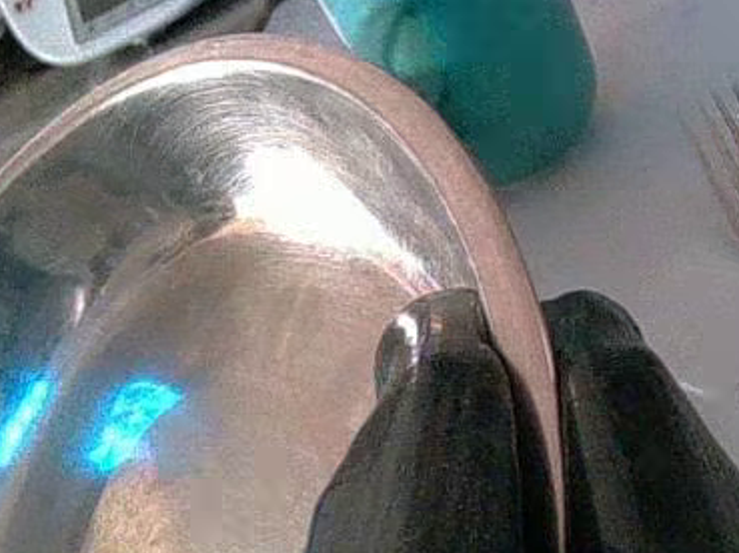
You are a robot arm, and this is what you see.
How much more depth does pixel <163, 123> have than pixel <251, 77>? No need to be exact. ~22 mm
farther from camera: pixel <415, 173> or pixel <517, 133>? pixel <517, 133>
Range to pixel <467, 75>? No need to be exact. ~240 mm
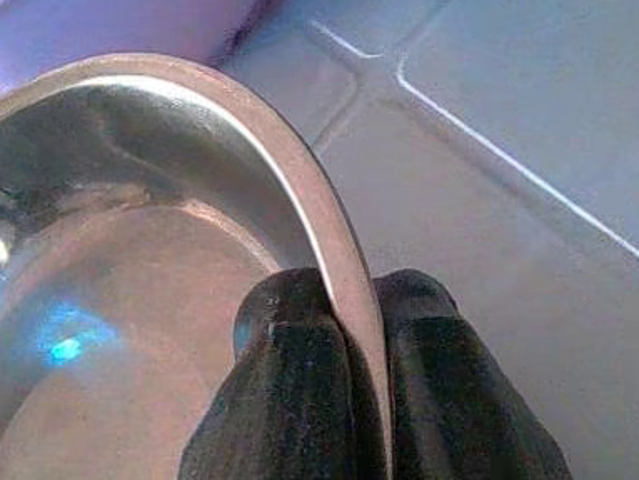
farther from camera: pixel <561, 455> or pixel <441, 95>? pixel <441, 95>
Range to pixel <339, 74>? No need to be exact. ~173 mm
